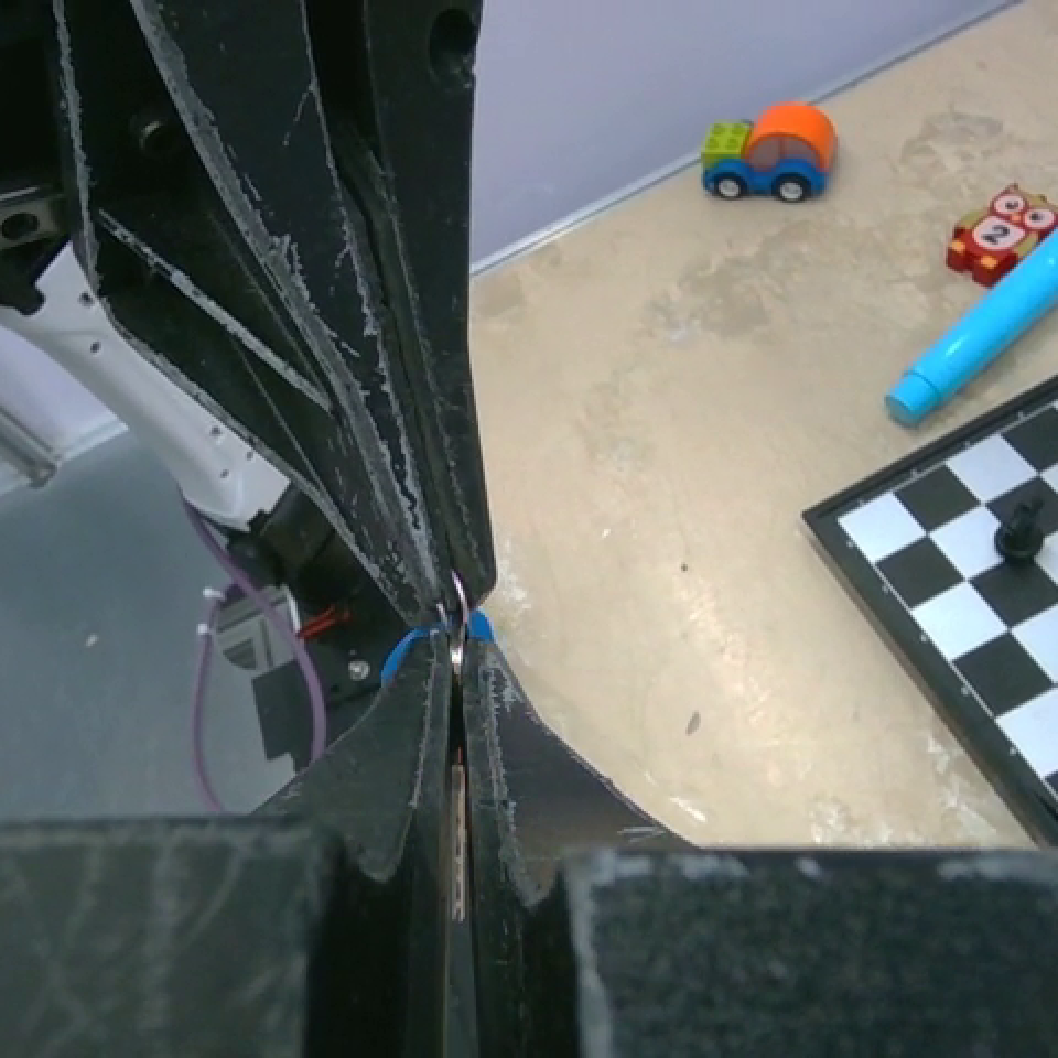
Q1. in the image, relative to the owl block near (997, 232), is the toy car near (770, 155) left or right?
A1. left

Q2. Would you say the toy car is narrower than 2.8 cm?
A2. nope

